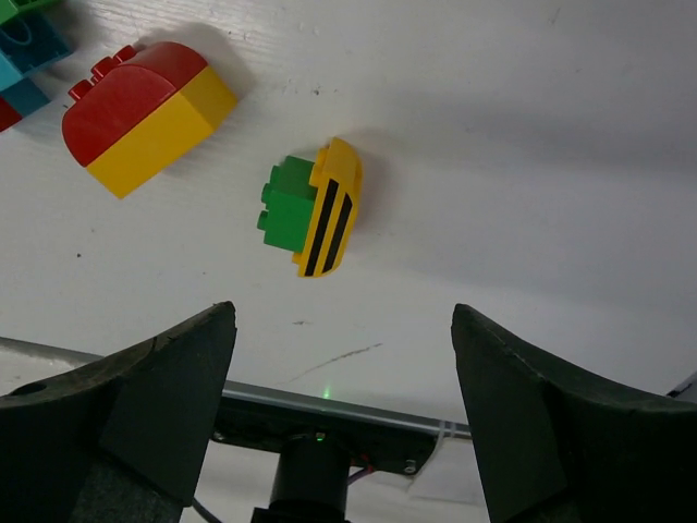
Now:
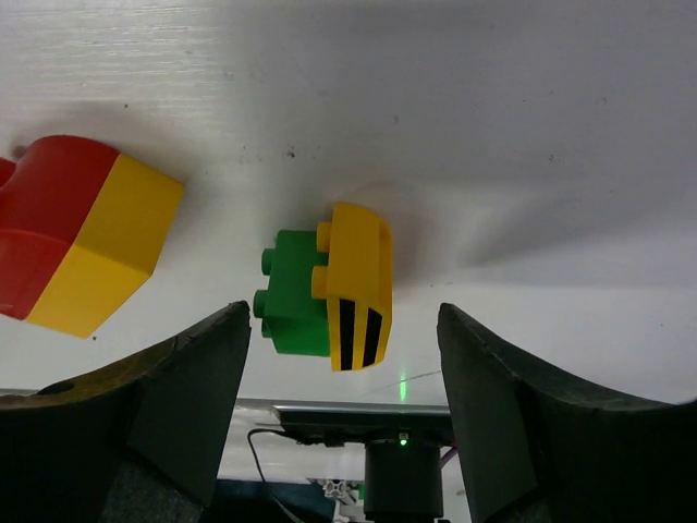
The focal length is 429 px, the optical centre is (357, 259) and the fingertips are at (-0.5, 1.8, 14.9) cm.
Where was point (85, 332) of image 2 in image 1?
[123, 192]
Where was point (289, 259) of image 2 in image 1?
[289, 178]
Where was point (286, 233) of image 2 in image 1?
[292, 159]
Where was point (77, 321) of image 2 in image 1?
[126, 175]
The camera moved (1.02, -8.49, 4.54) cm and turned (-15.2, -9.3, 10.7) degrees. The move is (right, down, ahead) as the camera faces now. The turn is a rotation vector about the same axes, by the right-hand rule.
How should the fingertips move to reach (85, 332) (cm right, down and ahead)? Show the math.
In image 1: (123, 192)
Lens distortion: small
With the camera's turn undone = (123, 192) rotated by (15.2, 9.3, -10.7) degrees = (177, 117)
Disparity in y = 117 - 332 = -215 px
Pixels from centre = 117 - 259 = -142 px
Depth = (focal length × move down - pixels from centre × move ahead) / disparity = (429 × (-8.49) - (-142) × 4.54) / (-215) = (-3642.21 - (-644.68)) / (-215) = -2997.53 / (-215) = 13.9 cm
Right of the camera = (x - centre x) × depth / focal length = (85 - 357) × 13.9 / 429 = -8.8 cm
Down from the camera = (y - centre y) × depth / focal length = (332 - 259) × 13.9 / 429 = 2.4 cm
From the fingertips = (right, down, depth) - fingertips = (-8.8, 2.4, 13.9) - (-0.5, 1.8, 14.9) = (-8.3, 0.6, -1.0) cm
Between the fingers? no
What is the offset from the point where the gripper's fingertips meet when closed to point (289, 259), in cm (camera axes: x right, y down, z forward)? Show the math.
In image 1: (289, 178)
Lens distortion: small
With the camera's turn undone = (289, 178) rotated by (15.2, 9.3, -10.7) degrees = (330, 63)
Disparity in y = 63 - 259 = -196 px
Pixels from centre = 63 - 259 = -196 px
Depth = (focal length × move down - pixels from centre × move ahead) / disparity = (429 × (-8.49) - (-196) × 4.54) / (-196) = (-3642.21 - (-889.84)) / (-196) = -2752.37 / (-196) = 14.0 cm
Right of the camera = (x - centre x) × depth / focal length = (289 - 357) × 14.0 / 429 = -2.2 cm
Down from the camera = (y - centre y) × depth / focal length = (259 - 259) × 14.0 / 429 = 0.0 cm
From the fingertips = (right, down, depth) - fingertips = (-2.2, 0.0, 14.0) - (-0.5, 1.8, 14.9) = (-1.7, -1.8, -0.9) cm
Between the fingers? no
